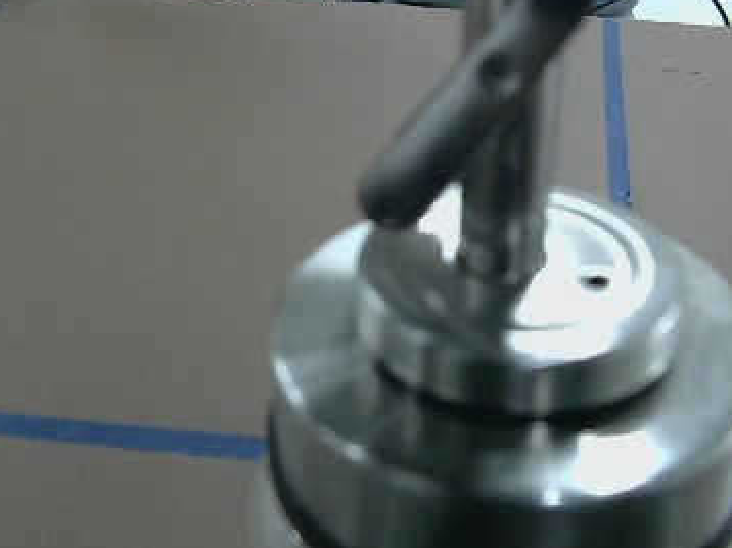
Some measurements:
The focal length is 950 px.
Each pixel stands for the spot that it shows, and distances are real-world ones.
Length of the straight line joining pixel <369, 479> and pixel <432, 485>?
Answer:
Approx. 0.007 m
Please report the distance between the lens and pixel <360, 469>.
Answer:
Approx. 0.103 m
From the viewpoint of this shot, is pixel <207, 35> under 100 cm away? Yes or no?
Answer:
Yes
